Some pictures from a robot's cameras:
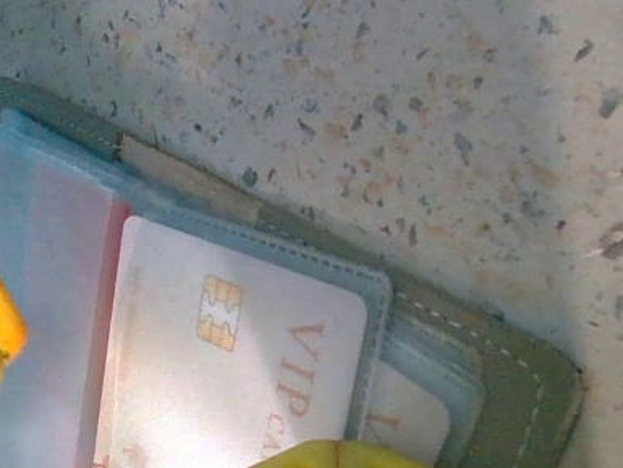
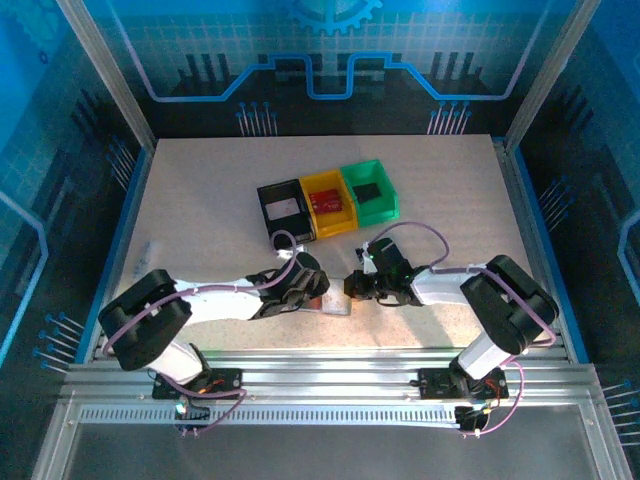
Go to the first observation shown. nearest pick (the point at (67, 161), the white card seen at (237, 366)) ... The white card seen at (237, 366)
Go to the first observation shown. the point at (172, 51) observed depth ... 12.6 cm
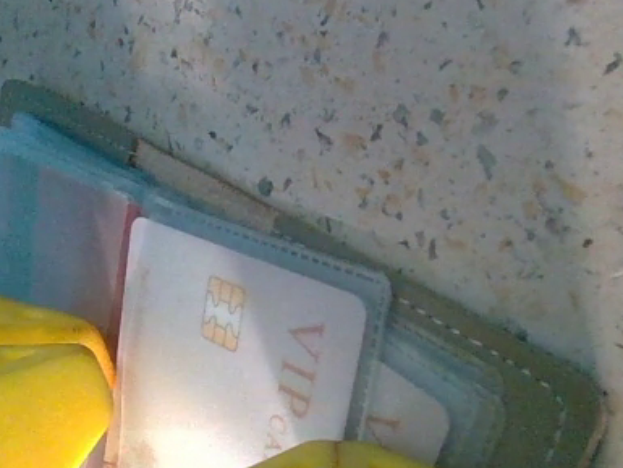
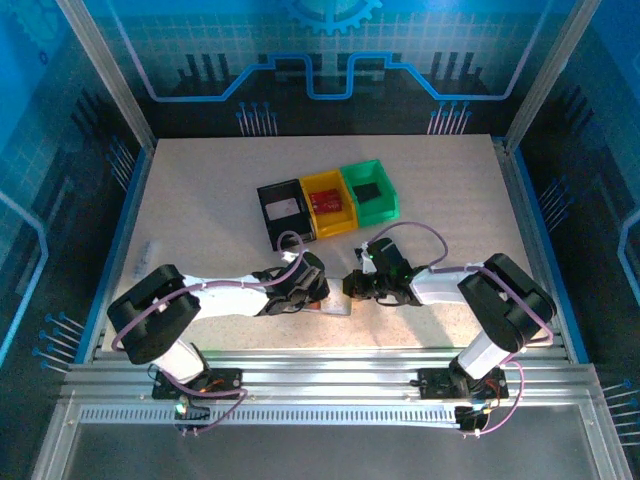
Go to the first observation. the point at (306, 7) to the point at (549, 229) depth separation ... 2.4 cm
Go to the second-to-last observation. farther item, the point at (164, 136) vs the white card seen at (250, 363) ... The point at (164, 136)
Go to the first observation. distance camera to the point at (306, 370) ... 9.6 cm
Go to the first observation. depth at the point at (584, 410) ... 7.6 cm
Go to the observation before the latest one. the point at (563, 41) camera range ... 7.6 cm
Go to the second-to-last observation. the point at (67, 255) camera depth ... 14.5 cm
